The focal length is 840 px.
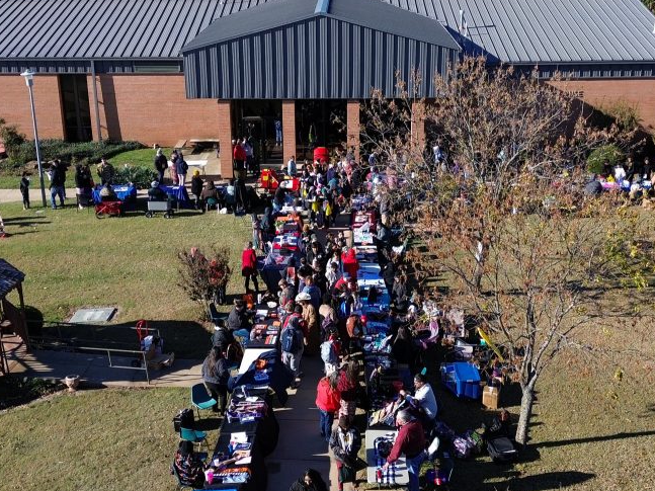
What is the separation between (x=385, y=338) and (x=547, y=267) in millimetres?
3676

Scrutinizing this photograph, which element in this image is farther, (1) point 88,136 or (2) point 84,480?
(1) point 88,136

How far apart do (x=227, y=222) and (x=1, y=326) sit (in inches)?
348

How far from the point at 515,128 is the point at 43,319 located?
40.5ft

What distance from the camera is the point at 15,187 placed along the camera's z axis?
102 feet

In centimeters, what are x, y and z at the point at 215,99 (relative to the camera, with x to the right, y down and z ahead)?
(-427, -555, 3195)

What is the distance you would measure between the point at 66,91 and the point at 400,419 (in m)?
27.5

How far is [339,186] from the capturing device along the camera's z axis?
82.6 ft

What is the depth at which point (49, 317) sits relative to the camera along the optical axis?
1969 cm

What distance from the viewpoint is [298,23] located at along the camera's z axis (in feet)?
95.6

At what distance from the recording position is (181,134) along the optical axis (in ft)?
117

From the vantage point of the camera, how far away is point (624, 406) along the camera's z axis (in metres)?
15.3

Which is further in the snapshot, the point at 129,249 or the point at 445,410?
the point at 129,249

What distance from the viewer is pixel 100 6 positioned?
1527 inches

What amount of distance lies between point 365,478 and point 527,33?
25.8 m

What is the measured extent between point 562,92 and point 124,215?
15.1 metres

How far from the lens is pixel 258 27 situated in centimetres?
2987

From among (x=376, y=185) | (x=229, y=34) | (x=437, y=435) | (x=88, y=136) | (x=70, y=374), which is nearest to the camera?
(x=437, y=435)

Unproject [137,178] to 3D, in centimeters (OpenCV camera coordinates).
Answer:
(-681, -240, 3029)

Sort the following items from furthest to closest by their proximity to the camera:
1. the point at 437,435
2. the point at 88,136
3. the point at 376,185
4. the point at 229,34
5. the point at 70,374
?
the point at 88,136 > the point at 229,34 > the point at 376,185 > the point at 70,374 > the point at 437,435

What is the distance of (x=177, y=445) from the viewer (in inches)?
558

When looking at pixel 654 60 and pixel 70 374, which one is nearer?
pixel 70 374

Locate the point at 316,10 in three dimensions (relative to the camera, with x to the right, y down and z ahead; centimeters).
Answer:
(-39, -840, 2985)
